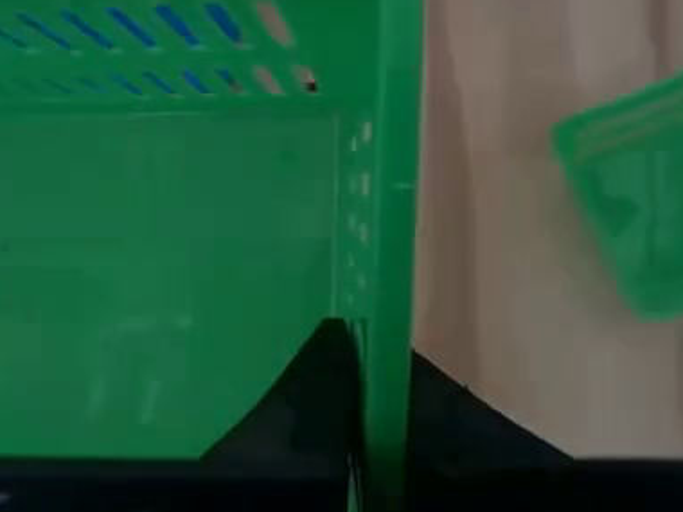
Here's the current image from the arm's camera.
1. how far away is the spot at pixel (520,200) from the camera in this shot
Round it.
Approximately 0.37 m.
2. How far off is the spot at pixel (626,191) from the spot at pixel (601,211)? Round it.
Around 0.02 m.
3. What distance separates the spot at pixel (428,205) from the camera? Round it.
Looks like 0.38 m.
